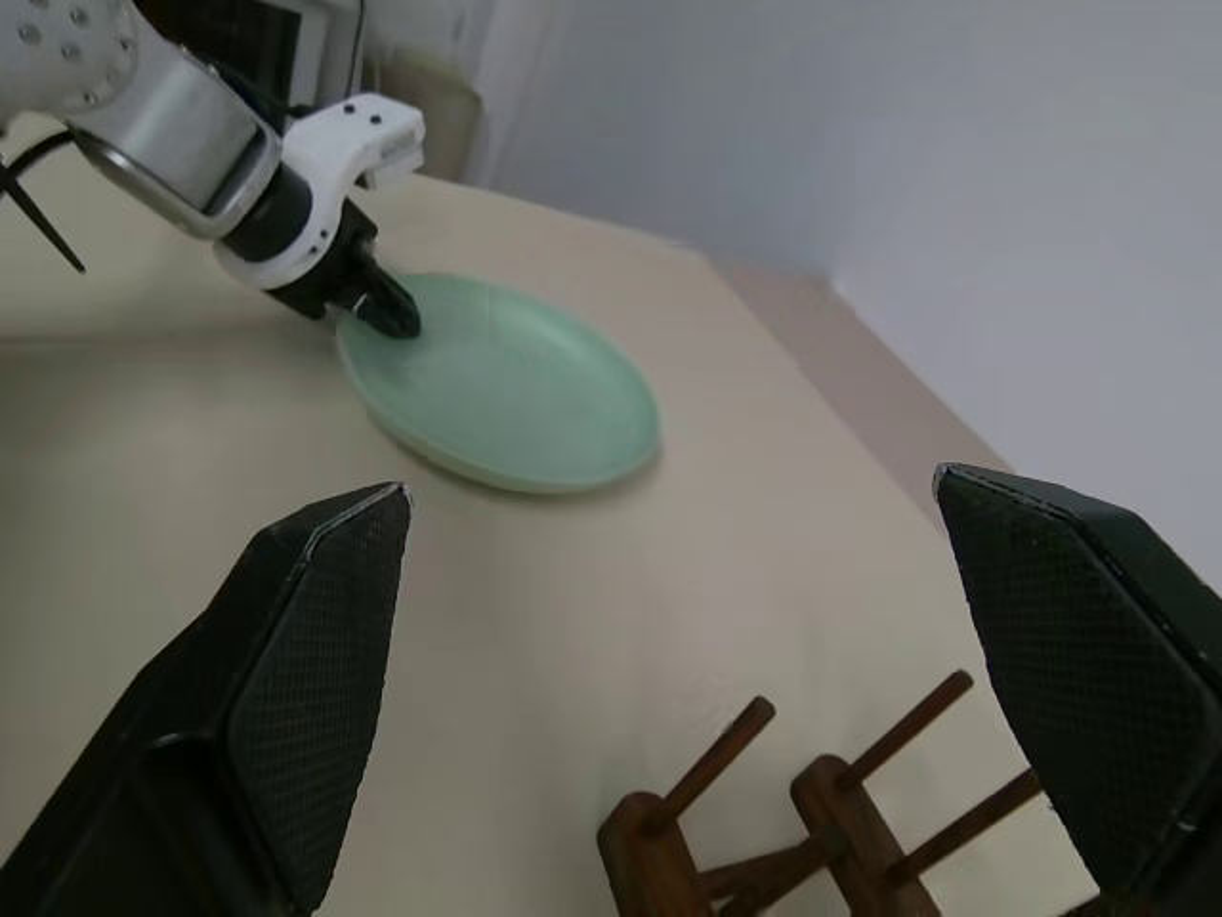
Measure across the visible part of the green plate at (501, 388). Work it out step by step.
True size ≈ 19.7 cm
Edges: (341, 317), (653, 456)
Size in pixels = √((653 − 341)² + (456 − 317)²) = 342 px
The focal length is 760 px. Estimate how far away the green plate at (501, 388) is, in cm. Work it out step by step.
Distance = focal length × true size / size in pixels = 760 × 19.7 / 342 = 43.8 cm
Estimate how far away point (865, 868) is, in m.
0.28
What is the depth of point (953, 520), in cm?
9.8
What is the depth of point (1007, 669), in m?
0.09
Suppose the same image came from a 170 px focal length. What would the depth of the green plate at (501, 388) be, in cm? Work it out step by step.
Distance = focal length × true size / size in pixels = 170 × 19.7 / 342 = 9.8 cm
